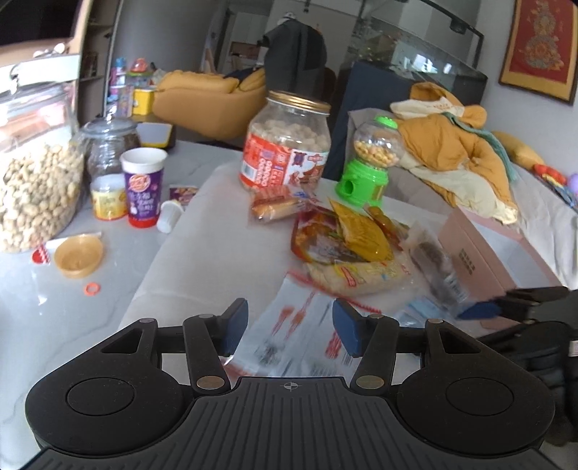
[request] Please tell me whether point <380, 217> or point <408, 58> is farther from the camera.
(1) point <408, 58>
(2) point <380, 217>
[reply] 1
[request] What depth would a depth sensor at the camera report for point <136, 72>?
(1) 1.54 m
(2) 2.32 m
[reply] 2
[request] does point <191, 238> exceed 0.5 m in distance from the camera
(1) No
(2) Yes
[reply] 1
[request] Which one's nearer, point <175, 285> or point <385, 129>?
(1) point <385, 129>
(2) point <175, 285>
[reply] 2
